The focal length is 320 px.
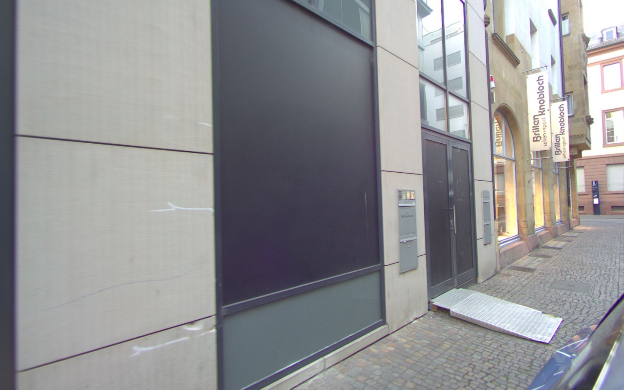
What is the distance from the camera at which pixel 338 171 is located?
3068mm

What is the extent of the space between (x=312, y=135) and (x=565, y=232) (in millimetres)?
14522

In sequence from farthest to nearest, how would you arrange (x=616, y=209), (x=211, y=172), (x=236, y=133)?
(x=616, y=209)
(x=236, y=133)
(x=211, y=172)

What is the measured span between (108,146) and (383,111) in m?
2.77

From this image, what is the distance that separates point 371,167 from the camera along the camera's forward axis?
345 centimetres

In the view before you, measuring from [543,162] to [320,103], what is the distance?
485 inches

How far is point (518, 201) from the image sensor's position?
355 inches

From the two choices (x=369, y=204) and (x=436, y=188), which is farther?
(x=436, y=188)

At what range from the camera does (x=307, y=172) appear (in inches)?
108

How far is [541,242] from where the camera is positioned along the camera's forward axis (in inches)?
375

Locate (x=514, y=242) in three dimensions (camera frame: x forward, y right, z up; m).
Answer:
(8.26, 5.28, -1.26)

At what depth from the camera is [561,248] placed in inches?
358

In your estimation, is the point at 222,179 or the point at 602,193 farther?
the point at 602,193

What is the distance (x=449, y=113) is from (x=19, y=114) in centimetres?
508

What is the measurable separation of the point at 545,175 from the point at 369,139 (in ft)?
38.0

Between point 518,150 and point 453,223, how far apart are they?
19.0 ft

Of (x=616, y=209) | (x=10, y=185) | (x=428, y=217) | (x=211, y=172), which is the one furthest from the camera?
(x=616, y=209)

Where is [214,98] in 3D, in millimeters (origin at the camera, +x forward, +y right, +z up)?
(2125, -618, 586)

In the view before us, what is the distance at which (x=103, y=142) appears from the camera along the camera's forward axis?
5.51ft

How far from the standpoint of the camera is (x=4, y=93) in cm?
141

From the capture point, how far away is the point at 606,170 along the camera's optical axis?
87.8ft

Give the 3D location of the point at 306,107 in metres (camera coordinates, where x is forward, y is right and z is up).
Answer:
(2.78, -0.01, 0.69)

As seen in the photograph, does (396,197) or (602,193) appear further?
(602,193)
